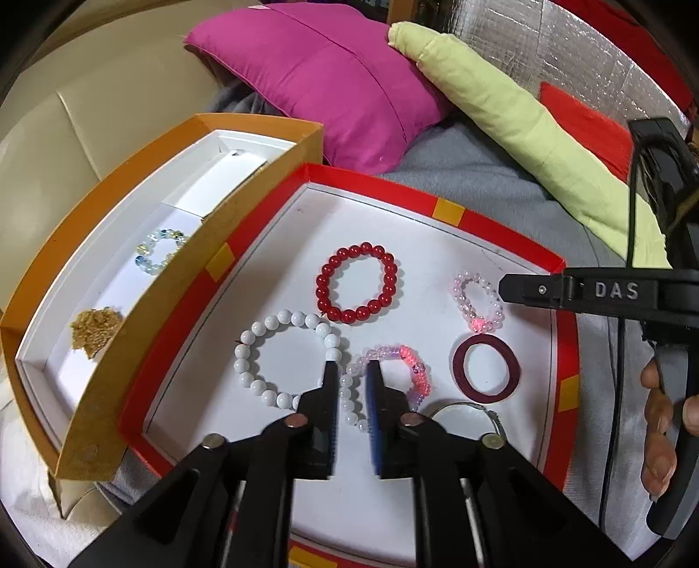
1. Roughly how much farther back than the red tray near column 501, row 231 is pixel column 433, row 127 (centimetres)?
14
2. Can you tell how far the orange box near column 143, row 306 is from the camera (centimetres)?
12
3. Given pixel column 210, row 294 and pixel column 551, row 276, return the one closer to the camera.
pixel column 551, row 276
4. What is the true 3D distance from the red tray near column 501, row 231 to the orange box near column 143, row 306 (centimetres)?
27
